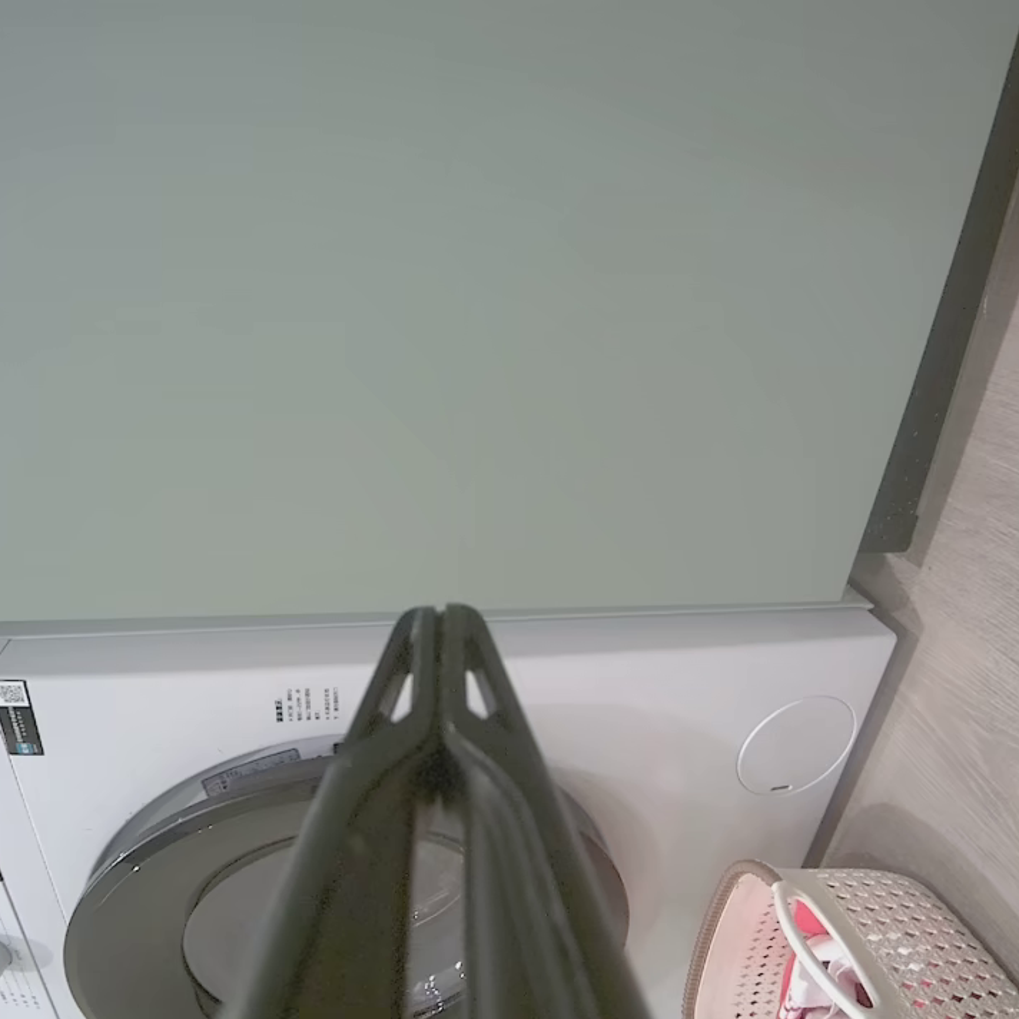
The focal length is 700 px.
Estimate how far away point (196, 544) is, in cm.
48.0
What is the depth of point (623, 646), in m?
0.556
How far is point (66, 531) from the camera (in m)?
0.462
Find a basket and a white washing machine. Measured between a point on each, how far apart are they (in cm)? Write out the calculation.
Basket: pixel (942, 989), depth: about 48.7 cm
White washing machine: pixel (89, 760), depth: about 53.1 cm
Offset in the image plane: about 64.5 cm
Depth offset = 53.1 - 48.7 = 4.4 cm
Total distance = sqrt(offset in the image plane^2 + depth offset^2) = sqrt(64.5^2 + 4.4^2) = 64.6 cm
